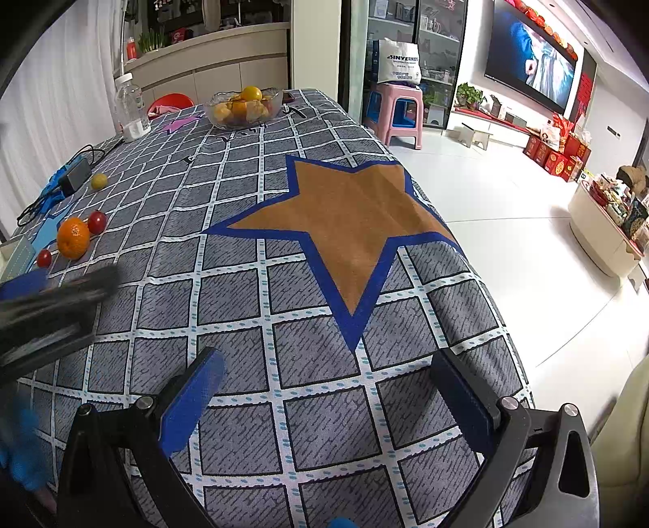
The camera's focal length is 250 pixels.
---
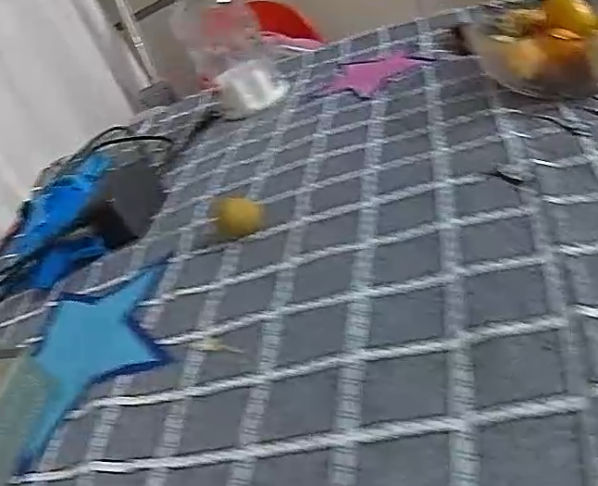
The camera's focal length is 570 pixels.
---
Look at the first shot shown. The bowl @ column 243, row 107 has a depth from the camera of 11.1 inches.
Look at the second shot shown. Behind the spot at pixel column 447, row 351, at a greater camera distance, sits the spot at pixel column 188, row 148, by 13.1 inches.
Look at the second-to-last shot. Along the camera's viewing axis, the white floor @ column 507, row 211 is 44.8 inches out.
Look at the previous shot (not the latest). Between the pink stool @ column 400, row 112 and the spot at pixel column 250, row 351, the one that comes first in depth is the spot at pixel column 250, row 351.
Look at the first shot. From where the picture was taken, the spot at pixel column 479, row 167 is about 57.7 inches away.
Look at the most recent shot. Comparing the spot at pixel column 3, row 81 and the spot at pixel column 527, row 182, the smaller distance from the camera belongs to the spot at pixel column 527, row 182.
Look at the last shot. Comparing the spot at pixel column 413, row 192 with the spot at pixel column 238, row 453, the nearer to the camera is the spot at pixel column 238, row 453.
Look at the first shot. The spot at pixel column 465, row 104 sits 65.3 inches from the camera.
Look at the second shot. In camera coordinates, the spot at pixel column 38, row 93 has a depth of 52.9 inches.
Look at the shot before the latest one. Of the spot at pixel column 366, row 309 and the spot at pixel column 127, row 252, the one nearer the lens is the spot at pixel column 366, row 309.
